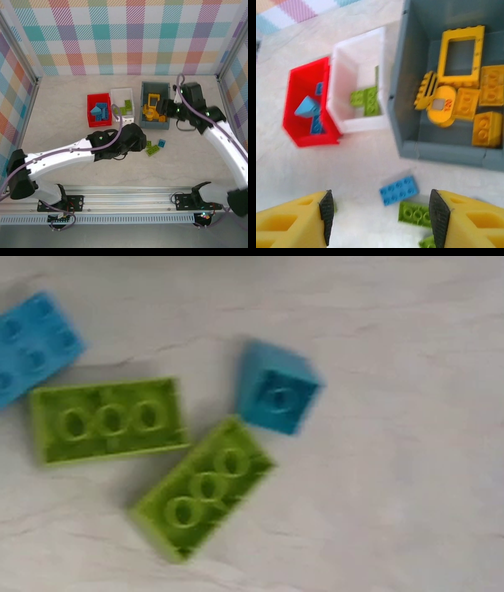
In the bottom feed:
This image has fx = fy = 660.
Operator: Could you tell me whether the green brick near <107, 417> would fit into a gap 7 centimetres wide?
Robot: Yes.
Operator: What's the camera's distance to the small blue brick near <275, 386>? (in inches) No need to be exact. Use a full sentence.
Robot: In this image, the depth of the small blue brick near <275, 386> is roughly 12 inches.
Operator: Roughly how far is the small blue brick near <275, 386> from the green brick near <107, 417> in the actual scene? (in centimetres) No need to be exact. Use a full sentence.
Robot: Between the small blue brick near <275, 386> and the green brick near <107, 417>, the distance is 8 centimetres.
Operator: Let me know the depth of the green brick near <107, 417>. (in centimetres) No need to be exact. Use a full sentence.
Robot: In camera coordinates, the green brick near <107, 417> has a depth of 28 centimetres.
